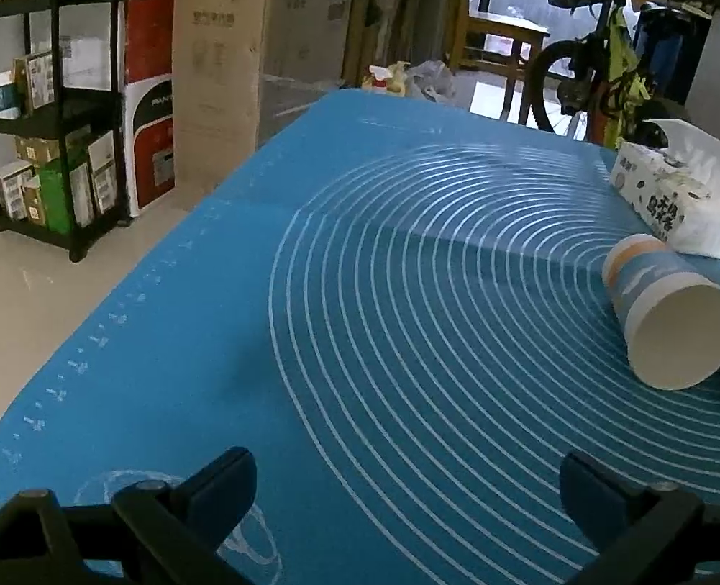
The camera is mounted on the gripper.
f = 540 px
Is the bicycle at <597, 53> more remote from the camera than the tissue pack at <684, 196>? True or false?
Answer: True.
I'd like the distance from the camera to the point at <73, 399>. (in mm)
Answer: Roughly 216 mm.
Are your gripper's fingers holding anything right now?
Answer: No, there is nothing between my gripper's fingers.
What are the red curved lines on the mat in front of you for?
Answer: The curved lines on the mat are white, not red, and the photo doesn't show what they are for.
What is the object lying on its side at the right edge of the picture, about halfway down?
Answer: A paper cup
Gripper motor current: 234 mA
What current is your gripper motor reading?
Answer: My gripper motor current reads 234 mA.
